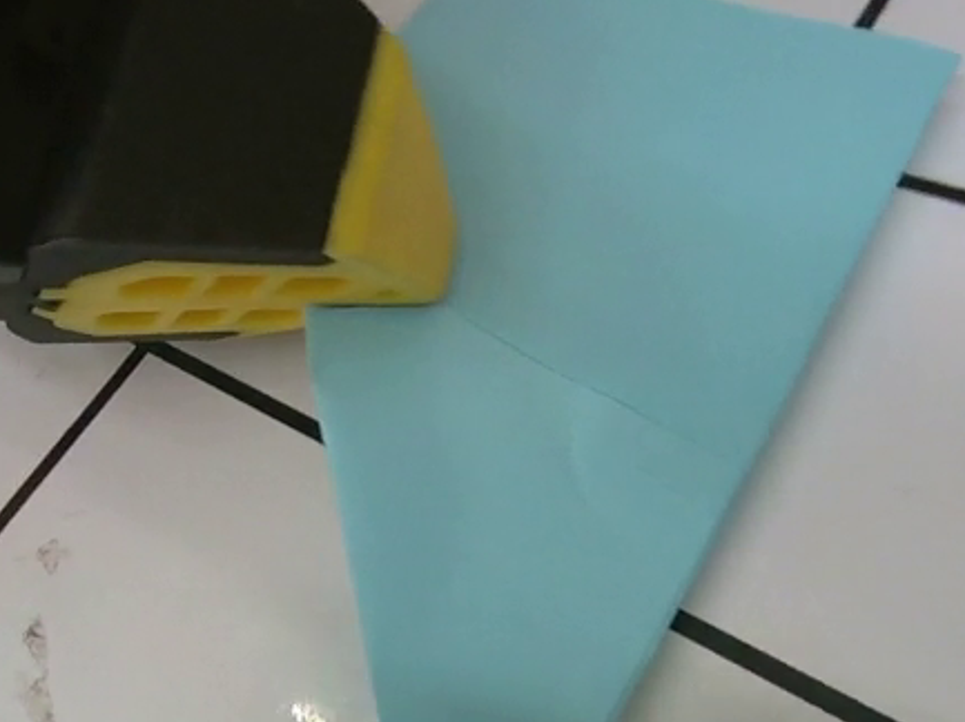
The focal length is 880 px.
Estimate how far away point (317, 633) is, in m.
0.16
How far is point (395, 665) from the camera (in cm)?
15.0
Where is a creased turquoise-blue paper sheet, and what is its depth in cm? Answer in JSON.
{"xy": [676, 159], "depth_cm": 17.9}
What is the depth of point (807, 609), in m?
0.14
